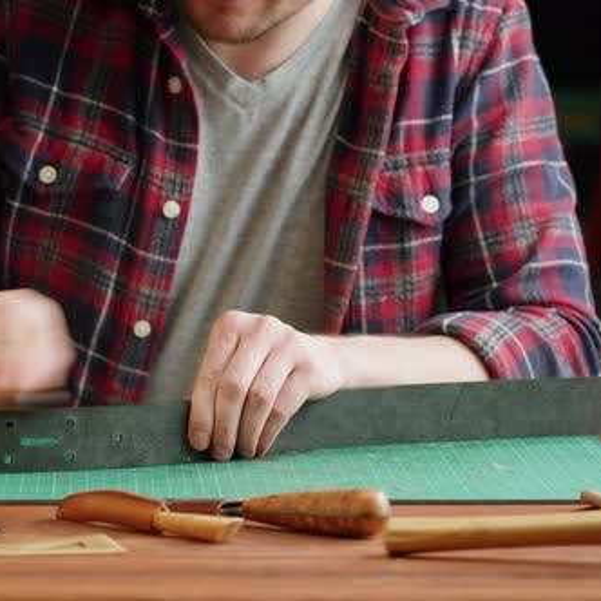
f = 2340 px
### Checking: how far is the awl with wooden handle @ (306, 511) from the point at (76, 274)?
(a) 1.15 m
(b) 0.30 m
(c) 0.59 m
c

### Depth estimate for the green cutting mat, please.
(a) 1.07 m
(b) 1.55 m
b

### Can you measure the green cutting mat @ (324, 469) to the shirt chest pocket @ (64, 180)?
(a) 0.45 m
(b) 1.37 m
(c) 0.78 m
a

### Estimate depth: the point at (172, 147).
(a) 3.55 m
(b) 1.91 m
b

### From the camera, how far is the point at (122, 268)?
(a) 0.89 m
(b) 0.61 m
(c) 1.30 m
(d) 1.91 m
d

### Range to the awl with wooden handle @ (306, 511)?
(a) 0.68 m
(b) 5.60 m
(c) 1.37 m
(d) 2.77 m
c

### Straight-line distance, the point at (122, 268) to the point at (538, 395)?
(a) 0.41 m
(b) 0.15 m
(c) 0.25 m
a

